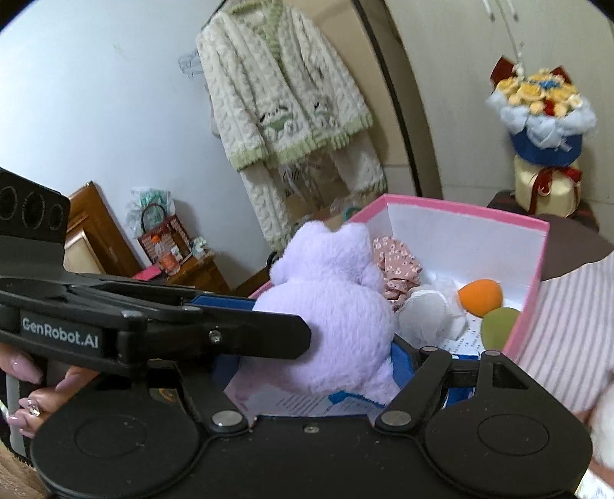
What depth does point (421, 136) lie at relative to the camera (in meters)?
0.956

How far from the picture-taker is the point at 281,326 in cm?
10.9

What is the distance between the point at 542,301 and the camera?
0.796 feet

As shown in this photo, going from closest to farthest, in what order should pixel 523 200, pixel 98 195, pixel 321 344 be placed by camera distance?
pixel 321 344 < pixel 523 200 < pixel 98 195

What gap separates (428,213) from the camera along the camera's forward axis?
297 millimetres

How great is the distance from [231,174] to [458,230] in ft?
4.517

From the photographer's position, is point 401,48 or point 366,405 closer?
point 366,405

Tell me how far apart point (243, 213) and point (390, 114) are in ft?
3.073

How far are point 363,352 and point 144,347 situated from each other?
87 millimetres

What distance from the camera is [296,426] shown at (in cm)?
5.5

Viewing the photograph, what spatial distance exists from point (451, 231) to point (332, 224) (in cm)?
82.0

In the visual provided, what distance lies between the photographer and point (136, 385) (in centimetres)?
7.1

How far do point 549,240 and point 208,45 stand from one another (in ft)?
3.360

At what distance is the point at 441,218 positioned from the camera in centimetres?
28.7

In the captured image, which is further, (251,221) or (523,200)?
(251,221)

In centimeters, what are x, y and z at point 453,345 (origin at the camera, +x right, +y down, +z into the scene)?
(14.3, 7.3, 25.5)

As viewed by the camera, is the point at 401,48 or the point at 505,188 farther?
the point at 401,48

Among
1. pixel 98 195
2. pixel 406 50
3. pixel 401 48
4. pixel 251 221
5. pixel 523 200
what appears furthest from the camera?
pixel 251 221

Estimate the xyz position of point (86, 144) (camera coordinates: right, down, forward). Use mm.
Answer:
(-1049, -596, 926)

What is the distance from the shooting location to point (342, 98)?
2.916ft

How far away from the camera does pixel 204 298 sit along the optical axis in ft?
0.552

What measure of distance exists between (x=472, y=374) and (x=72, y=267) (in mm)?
1413

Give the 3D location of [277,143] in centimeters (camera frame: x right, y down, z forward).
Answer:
(-10.9, -41.7, 86.3)
